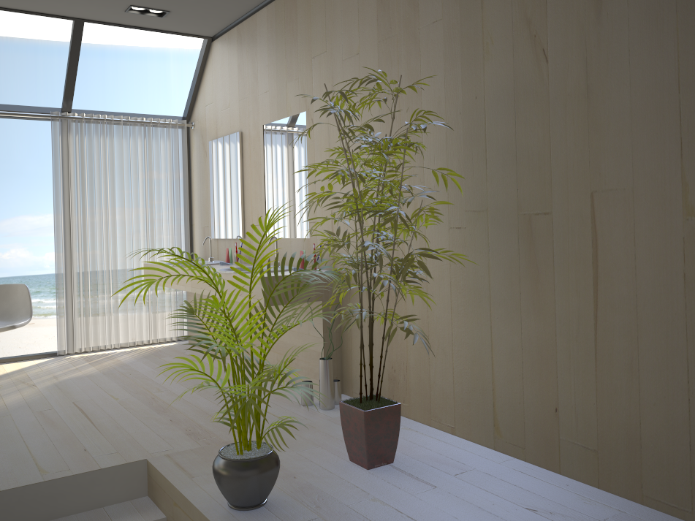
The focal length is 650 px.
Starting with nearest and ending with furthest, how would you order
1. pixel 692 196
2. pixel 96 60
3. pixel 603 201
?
1. pixel 692 196
2. pixel 603 201
3. pixel 96 60

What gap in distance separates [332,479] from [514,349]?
98 centimetres

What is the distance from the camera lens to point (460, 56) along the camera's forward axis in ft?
10.1

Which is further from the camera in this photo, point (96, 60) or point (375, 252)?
point (96, 60)

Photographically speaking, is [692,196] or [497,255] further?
[497,255]

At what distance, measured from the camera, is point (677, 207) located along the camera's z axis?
2.27 metres

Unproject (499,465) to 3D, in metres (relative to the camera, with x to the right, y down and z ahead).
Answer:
(0.66, 0.89, 2.88)

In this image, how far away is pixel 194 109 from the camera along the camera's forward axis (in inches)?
238

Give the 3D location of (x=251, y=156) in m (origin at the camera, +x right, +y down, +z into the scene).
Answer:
(-0.76, -0.83, 5.07)

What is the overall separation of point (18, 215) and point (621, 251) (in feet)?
48.4

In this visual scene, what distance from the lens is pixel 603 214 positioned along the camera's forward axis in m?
2.51

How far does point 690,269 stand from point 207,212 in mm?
4406

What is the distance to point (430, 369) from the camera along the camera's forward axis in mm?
3417

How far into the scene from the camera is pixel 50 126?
48.1ft

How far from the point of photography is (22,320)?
16.4 feet

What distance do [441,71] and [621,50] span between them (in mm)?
994

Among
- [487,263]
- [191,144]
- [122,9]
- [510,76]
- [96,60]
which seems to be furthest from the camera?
[96,60]

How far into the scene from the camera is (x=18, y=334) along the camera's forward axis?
1459 cm

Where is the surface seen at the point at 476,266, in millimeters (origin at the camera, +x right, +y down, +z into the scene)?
(611, 26, 3092)

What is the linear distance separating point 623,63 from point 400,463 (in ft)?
6.21

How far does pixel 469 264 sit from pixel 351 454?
1.04 m

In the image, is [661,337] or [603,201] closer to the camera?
[661,337]

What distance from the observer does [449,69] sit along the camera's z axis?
316cm
